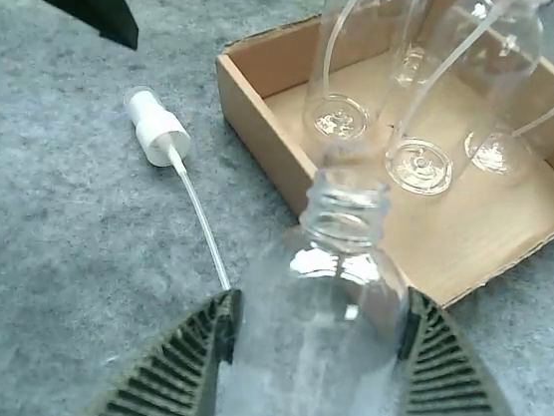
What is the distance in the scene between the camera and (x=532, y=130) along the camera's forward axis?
23.8 centimetres

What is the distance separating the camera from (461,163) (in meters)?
0.24

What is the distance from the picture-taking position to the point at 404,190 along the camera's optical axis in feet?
0.76

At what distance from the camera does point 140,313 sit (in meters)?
0.19

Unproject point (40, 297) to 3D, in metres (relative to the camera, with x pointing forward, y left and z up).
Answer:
(0.190, 0.098, -0.037)

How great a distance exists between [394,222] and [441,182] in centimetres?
3.8

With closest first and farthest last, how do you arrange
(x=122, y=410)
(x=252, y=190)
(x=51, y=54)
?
(x=122, y=410) → (x=252, y=190) → (x=51, y=54)

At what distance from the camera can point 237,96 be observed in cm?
21.2

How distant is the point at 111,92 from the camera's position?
0.25 metres

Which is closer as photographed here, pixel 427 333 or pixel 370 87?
pixel 427 333

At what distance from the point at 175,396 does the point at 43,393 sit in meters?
0.12

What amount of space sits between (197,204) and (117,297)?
56 mm

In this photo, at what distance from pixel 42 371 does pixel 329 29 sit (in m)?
0.19

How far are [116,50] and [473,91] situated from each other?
8.45 inches

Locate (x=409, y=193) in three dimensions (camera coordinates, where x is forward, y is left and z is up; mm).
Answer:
(230, -68, 8)

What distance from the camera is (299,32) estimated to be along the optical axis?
0.770 ft

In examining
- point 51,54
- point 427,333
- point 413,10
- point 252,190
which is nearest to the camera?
point 427,333

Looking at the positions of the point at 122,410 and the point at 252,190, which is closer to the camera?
the point at 122,410

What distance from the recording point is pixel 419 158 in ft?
0.79

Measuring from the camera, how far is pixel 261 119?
200 millimetres

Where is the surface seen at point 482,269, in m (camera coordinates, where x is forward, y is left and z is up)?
(0.211, -0.098, -0.029)

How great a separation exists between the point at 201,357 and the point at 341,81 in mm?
208

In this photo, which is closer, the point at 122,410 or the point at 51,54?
the point at 122,410
